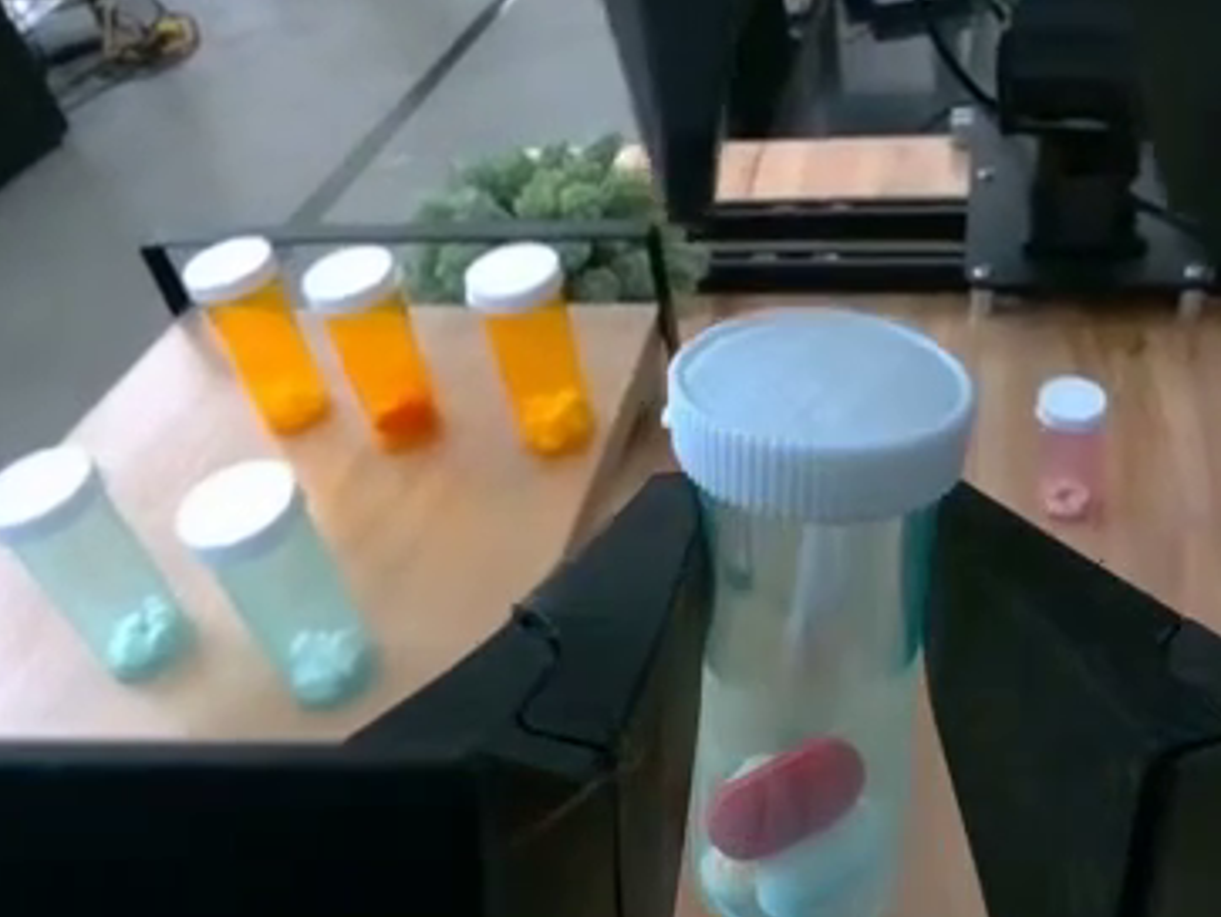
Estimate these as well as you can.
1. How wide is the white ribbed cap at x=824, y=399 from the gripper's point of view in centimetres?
3
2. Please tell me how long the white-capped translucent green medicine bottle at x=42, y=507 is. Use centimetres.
7
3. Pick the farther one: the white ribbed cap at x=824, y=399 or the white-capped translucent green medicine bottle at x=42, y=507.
white-capped translucent green medicine bottle
